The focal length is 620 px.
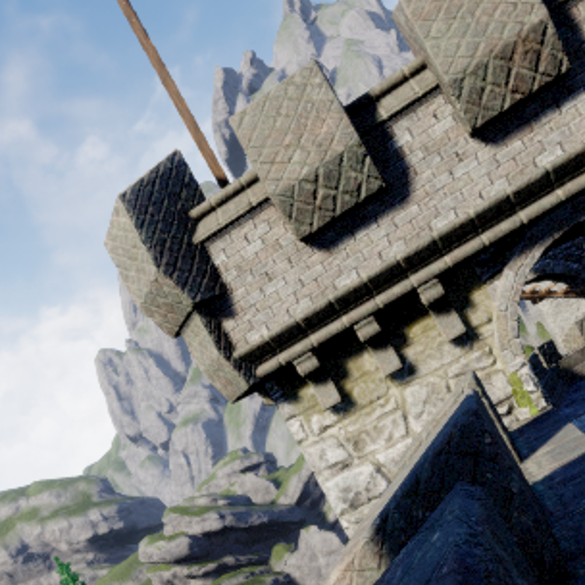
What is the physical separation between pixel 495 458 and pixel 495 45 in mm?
6192

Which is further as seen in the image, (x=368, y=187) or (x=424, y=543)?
(x=368, y=187)

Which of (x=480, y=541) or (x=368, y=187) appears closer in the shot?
(x=480, y=541)

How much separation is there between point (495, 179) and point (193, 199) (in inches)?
167

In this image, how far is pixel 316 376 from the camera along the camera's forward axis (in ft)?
28.9

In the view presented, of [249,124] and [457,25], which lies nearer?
[457,25]

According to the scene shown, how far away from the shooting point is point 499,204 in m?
7.98

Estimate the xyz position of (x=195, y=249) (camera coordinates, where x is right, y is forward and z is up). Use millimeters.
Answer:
(-1327, 9035, 547)

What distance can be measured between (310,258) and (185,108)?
352cm

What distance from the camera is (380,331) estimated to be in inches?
332

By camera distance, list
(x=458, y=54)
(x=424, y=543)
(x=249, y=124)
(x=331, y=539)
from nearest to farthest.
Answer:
1. (x=424, y=543)
2. (x=458, y=54)
3. (x=249, y=124)
4. (x=331, y=539)

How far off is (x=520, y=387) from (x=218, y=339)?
4233mm

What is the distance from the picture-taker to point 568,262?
1543 centimetres

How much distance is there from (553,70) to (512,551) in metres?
7.68

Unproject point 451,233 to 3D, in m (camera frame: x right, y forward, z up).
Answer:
(2.11, 8.12, 0.73)

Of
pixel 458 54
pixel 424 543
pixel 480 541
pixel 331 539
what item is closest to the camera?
pixel 480 541

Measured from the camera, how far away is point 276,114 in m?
8.40

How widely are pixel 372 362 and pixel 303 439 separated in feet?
5.18

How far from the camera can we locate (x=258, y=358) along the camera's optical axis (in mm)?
8841

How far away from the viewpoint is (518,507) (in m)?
2.85

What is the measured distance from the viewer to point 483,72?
7.74 metres

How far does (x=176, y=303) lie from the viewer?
894 cm

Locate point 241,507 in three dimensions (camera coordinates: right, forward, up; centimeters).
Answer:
(-597, 7151, -2590)
